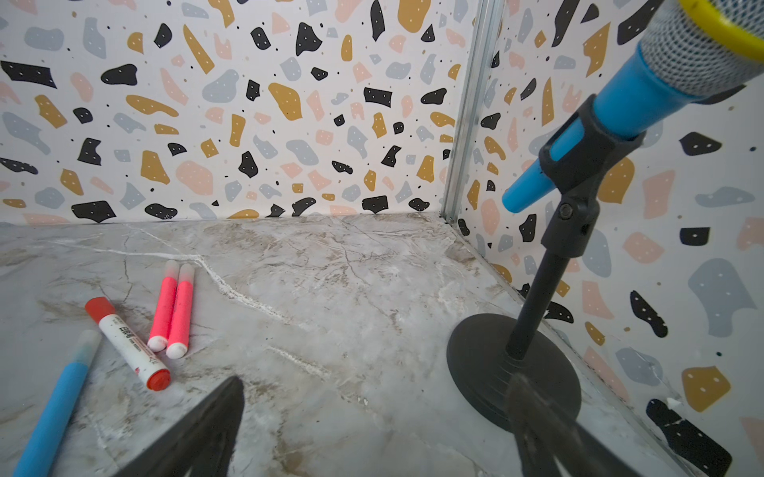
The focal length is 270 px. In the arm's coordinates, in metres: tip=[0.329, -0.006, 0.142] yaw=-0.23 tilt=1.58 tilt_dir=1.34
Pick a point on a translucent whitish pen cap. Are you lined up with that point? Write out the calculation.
Translucent whitish pen cap: at (88, 342)
Spot straight below the gripper: below the image
Offset right in the image ≈ -0.253 m
Offset up in the image ≈ 0.110 m
Image right, in the arm's axes = (cos(yaw), sin(yaw)) = (cos(-0.23), sin(-0.23)) = (0.974, -0.228)
Image up, in the arm's axes = (-sin(yaw), cos(yaw)) = (0.228, 0.974)
Move = offset right × image right + offset up × image up = -0.253 × (0.974, -0.228) + 0.110 × (0.228, 0.974) = (-0.221, 0.165) m
Target = tip + move = (0.329, -0.006) + (-0.221, 0.165) = (0.108, 0.159) m
Distance to move = √((-0.221)² + 0.165²) = 0.276 m
Lined up (within 0.02 m)? 0.276 ≥ 0.02, so no
